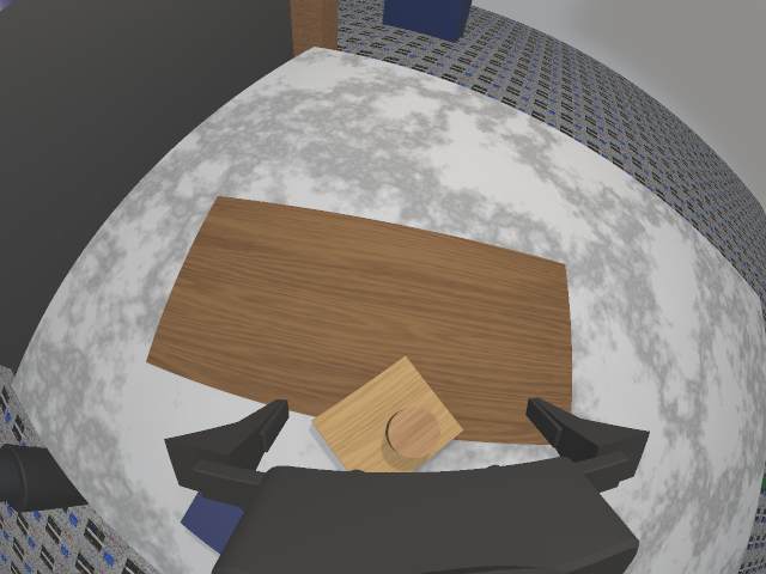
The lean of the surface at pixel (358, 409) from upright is 90 deg.
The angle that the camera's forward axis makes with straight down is 25 deg.
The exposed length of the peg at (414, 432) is 2cm.
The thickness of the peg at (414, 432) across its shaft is 4cm.
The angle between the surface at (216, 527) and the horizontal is 0 deg.
